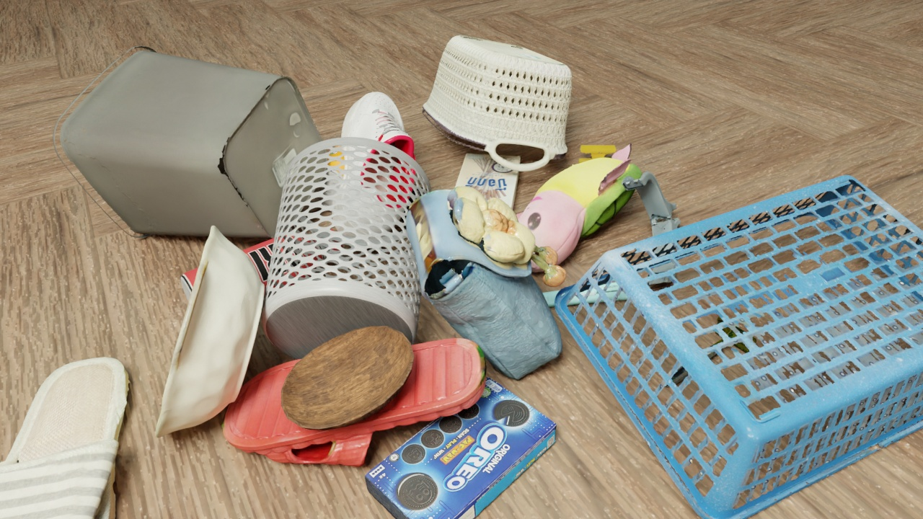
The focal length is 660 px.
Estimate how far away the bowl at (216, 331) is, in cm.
59.5
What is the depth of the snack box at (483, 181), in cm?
91.0
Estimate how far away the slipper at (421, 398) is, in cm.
58.2
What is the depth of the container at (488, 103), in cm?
96.1
